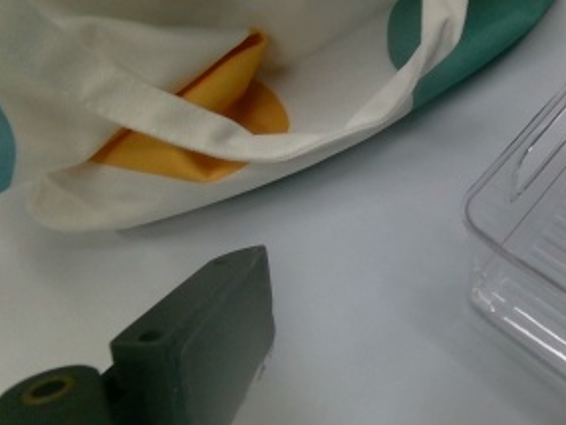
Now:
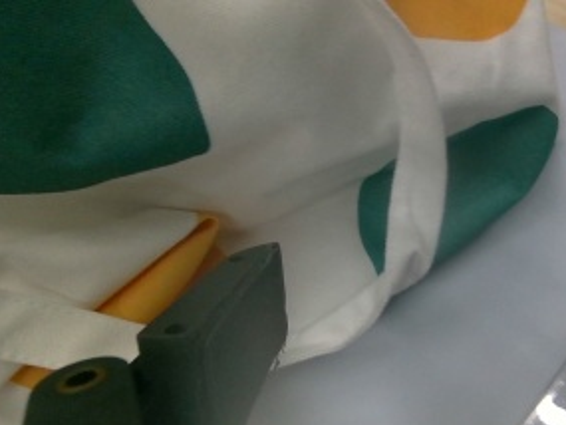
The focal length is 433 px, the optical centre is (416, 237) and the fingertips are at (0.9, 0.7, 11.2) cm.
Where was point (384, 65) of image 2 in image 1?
out of view
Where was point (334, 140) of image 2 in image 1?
out of view
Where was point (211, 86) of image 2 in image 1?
out of view
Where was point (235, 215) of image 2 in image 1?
[279, 39]
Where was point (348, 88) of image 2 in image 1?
out of view
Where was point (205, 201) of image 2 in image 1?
[255, 16]
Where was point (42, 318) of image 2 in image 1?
[126, 88]
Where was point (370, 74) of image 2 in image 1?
out of view
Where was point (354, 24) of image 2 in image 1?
out of view
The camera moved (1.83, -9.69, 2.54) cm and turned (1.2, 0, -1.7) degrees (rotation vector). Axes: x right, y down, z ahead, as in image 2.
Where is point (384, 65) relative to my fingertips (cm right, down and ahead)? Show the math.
Match in image 1: out of view, so can't triangulate
Depth ≈ 15.8 cm
Right of the camera = (x - centre x) × depth / focal length = (384 - 416) × 15.8 / 433 = -1.2 cm
Down from the camera = (y - centre y) × depth / focal length = (65 - 237) × 15.8 / 433 = -6.3 cm
Offset = (right, down, depth) - fingertips = (-1.2, -6.3, 15.8) - (0.9, 0.7, 11.2) = (-2.1, -7.0, 4.6) cm
Between the fingers? no
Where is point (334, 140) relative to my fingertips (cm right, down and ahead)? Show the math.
Match in image 1: out of view, so can't triangulate
Depth ≈ 17.4 cm
Right of the camera = (x - centre x) × depth / focal length = (334 - 416) × 17.4 / 433 = -3.3 cm
Down from the camera = (y - centre y) × depth / focal length = (140 - 237) × 17.4 / 433 = -3.9 cm
Offset = (right, down, depth) - fingertips = (-3.3, -3.9, 17.4) - (0.9, 0.7, 11.2) = (-4.2, -4.6, 6.2) cm
Between the fingers? no
